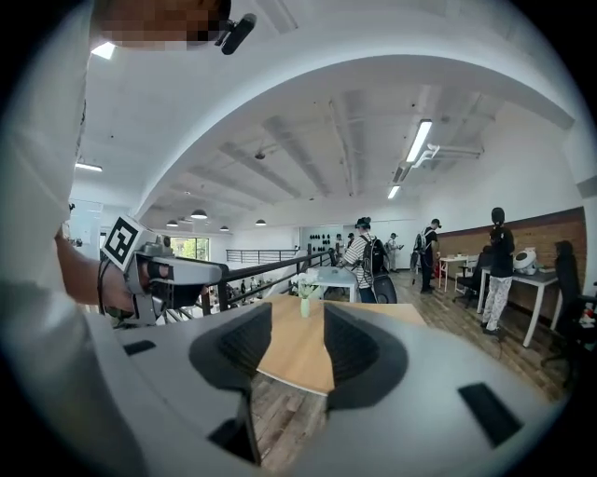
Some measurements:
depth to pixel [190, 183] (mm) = 4199
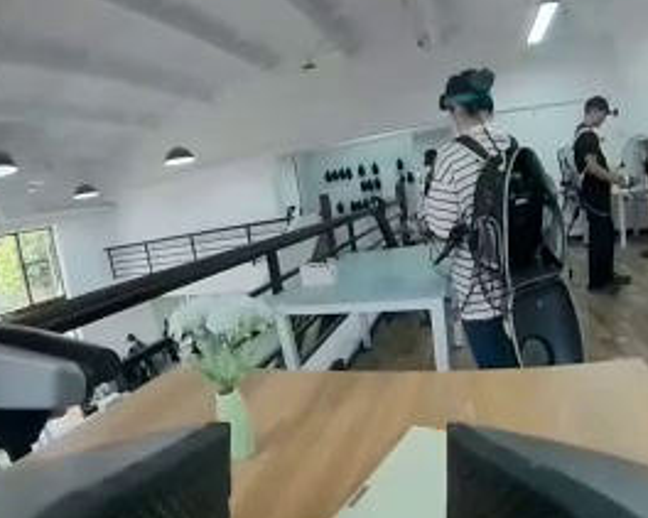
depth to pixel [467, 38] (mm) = 4965
